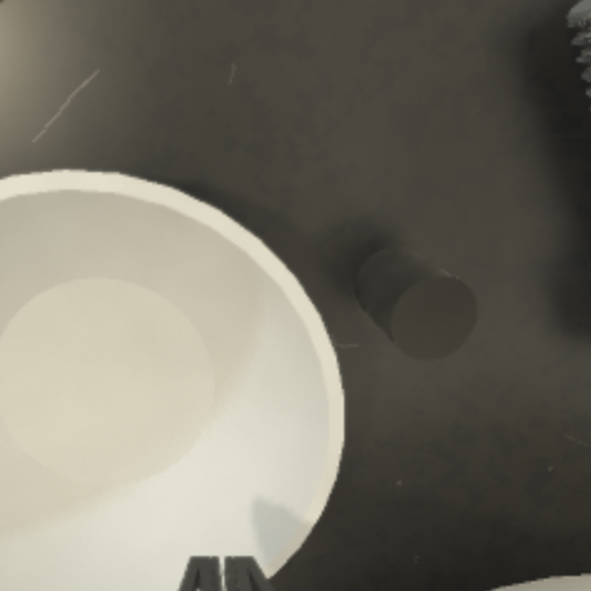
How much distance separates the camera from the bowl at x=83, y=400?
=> Approx. 15.6 cm.
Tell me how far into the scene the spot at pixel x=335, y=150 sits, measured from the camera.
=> Approx. 15.7 cm.
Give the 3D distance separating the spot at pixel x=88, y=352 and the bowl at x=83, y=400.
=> Approx. 1.2 cm.
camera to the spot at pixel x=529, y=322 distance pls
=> Approx. 17.4 cm.
